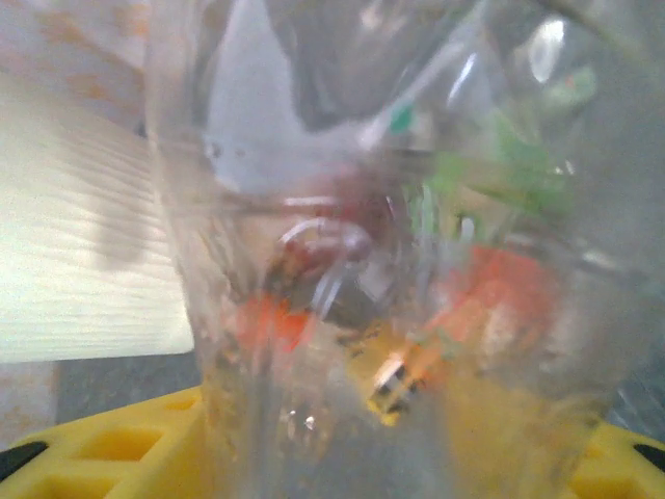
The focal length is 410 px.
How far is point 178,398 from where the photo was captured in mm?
81

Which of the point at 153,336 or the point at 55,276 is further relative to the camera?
the point at 153,336

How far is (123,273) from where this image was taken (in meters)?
0.328

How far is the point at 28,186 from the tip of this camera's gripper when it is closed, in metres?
0.284

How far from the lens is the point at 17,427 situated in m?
0.675

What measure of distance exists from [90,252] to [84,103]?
18.24 inches

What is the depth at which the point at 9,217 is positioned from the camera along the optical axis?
0.262 m

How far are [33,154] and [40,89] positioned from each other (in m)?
0.071

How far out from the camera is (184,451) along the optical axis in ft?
0.221

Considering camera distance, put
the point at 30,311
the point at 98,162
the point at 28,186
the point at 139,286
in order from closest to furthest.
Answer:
the point at 28,186 < the point at 30,311 < the point at 98,162 < the point at 139,286

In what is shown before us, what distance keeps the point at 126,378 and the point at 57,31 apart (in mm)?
472

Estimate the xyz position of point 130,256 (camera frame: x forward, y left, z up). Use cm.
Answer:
(32.9, 16.8, -0.8)

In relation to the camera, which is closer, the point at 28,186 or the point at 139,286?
the point at 28,186

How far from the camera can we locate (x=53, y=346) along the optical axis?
33.0 cm

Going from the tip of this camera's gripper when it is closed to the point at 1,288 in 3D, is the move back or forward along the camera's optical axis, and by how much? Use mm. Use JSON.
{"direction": "forward", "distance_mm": 176}

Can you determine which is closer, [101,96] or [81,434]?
[81,434]

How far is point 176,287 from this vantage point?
1.211ft

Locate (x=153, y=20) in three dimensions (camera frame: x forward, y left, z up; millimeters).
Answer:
(526, 240, 295)

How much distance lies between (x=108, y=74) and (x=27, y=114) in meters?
0.385

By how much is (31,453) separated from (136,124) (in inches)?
29.31

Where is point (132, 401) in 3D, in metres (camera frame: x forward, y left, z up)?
(0.513, 0.260, -0.198)

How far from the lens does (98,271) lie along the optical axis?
0.312 meters

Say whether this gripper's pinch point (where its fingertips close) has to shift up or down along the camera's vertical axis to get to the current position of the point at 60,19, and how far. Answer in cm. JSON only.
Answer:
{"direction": "up", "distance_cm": 33.1}

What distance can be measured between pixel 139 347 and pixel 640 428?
39.6 cm

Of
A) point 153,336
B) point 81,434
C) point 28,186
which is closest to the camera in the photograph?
point 81,434

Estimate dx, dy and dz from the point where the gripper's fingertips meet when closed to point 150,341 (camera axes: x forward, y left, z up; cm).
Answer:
(29.9, 18.2, -5.8)

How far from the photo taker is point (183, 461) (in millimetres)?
66
